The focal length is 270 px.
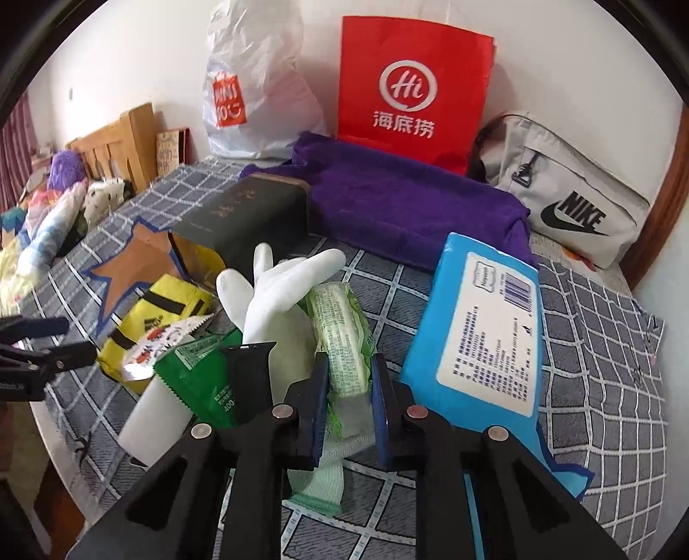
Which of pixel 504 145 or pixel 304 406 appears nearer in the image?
pixel 304 406

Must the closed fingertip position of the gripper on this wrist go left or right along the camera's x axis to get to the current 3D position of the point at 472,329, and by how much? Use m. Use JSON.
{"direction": "right", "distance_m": 0.070}

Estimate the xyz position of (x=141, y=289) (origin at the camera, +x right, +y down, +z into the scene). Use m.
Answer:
(-0.213, -0.004, 0.210)

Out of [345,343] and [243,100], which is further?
[243,100]

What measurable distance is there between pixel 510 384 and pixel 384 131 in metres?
0.391

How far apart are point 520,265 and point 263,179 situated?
0.821ft

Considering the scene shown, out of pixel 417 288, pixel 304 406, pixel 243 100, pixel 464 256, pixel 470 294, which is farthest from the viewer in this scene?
pixel 243 100

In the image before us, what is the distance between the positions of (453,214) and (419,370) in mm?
267

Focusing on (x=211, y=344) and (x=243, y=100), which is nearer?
(x=211, y=344)

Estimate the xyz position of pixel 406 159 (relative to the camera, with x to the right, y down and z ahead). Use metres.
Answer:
(0.088, -0.210, 0.372)

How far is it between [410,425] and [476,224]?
31.7 cm

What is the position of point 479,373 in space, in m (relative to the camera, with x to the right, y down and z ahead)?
(0.069, 0.043, 0.125)

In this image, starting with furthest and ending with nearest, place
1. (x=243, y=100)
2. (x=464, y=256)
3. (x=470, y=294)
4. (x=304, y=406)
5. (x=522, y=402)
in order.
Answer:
(x=243, y=100)
(x=464, y=256)
(x=470, y=294)
(x=522, y=402)
(x=304, y=406)

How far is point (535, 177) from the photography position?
0.299 metres

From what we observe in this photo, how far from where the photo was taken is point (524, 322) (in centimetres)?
14.9

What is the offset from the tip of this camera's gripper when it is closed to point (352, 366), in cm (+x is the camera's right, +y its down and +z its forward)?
(0.0, -0.4, -1.4)

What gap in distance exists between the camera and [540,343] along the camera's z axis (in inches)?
5.51

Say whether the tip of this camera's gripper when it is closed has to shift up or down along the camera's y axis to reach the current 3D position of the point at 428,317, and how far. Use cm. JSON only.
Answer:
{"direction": "up", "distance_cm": 2.2}

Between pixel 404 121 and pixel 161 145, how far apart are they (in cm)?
79.2

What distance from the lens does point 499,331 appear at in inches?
5.63

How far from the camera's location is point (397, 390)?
0.297 feet

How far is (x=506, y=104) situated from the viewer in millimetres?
328

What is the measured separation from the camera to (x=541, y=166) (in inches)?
11.27

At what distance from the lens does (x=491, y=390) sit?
0.390 ft

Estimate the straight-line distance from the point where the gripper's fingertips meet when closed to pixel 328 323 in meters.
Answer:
0.025

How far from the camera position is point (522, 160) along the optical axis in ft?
1.005

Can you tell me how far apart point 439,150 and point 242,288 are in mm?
355
